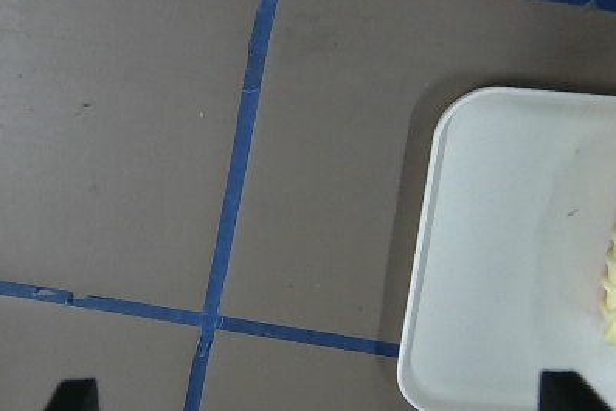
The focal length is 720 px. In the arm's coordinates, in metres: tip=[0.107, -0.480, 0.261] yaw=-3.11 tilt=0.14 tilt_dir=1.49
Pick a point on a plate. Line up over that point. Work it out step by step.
Plate: at (528, 162)
Spot straight below the gripper: (287, 117)
Offset right in the image ~ 0.141 m
Offset up in the image ~ -0.030 m
Image right, in the arm's axes = (cos(yaw), sin(yaw)) = (cos(-3.11), sin(-3.11)) = (-1.000, -0.032)
Image up, in the arm's axes = (-sin(yaw), cos(yaw)) = (0.032, -1.000)
Move = offset right * image right + offset up * image up = 0.141 * (-1.000, -0.032) + (-0.030) * (0.032, -1.000) = (-0.142, 0.025) m
New position = tip + move = (0.107, -0.480) + (-0.142, 0.025) = (-0.035, -0.455) m
Length of the move = sqrt((-0.142)**2 + 0.025**2) = 0.144 m
Lined up before the move (within 0.02 m)? 0.144 >= 0.02, so no
